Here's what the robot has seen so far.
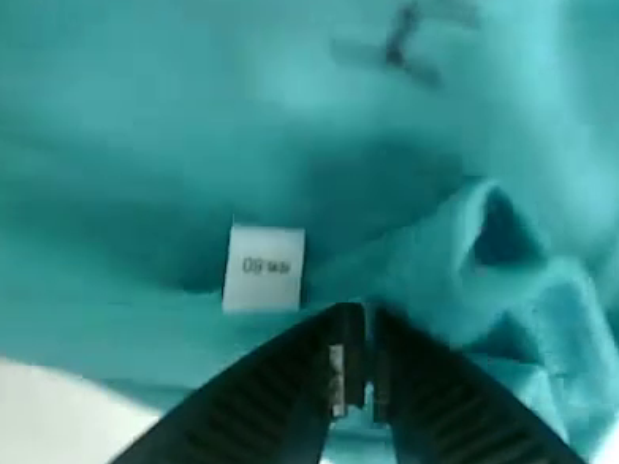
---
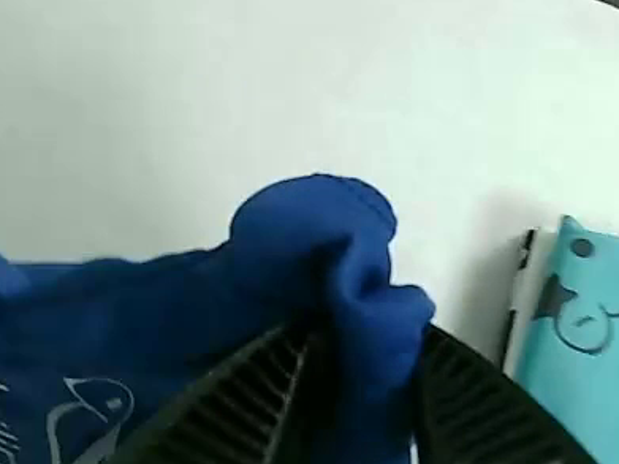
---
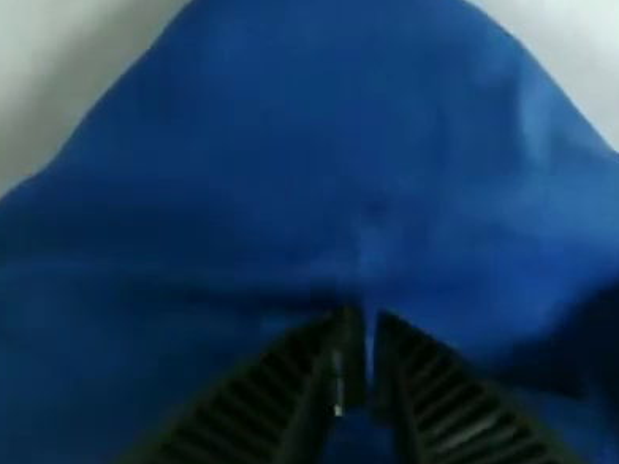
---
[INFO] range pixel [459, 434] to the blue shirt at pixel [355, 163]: 6.0 centimeters
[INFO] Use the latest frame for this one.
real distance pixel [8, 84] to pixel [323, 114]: 6.8 centimeters
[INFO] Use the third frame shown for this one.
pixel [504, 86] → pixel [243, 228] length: 5.7 centimeters
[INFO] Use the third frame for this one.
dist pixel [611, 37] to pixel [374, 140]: 5.7 centimeters
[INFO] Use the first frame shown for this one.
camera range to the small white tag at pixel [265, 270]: 14.2 centimeters
